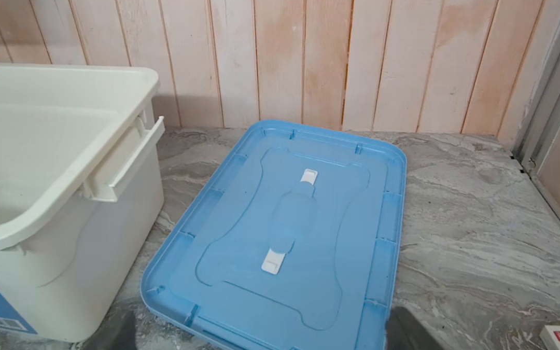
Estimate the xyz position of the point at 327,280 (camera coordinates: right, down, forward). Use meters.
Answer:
(0.048, 0.100, 0.382)

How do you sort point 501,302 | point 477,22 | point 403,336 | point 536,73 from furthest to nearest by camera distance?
point 536,73, point 477,22, point 501,302, point 403,336

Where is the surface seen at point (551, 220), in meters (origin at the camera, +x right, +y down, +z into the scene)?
(0.322, 0.047, 0.443)

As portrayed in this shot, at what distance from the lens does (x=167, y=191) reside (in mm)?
485

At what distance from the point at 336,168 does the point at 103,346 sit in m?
0.45

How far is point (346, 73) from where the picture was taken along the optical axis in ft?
1.73

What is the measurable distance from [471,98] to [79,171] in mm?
535

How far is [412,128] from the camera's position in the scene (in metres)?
0.57

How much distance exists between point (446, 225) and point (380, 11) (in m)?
0.28

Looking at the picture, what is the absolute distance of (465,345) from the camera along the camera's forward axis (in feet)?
1.12

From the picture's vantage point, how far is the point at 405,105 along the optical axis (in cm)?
55.2

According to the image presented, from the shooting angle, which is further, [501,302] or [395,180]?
[395,180]

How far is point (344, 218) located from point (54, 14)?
1.705 ft

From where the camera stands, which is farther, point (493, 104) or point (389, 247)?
point (493, 104)

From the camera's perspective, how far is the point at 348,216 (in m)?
0.44

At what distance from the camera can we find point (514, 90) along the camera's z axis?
1.721 feet

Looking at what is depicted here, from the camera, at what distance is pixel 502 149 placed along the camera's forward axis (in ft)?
1.78

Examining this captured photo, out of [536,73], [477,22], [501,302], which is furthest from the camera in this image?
[536,73]

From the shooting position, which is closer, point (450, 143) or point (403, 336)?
point (403, 336)

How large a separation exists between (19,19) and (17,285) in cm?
45.3

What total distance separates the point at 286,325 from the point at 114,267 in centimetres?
17.8

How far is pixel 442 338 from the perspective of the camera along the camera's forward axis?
1.140 feet

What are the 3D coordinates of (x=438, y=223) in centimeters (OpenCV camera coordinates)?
(18.9, 5.2, 44.1)
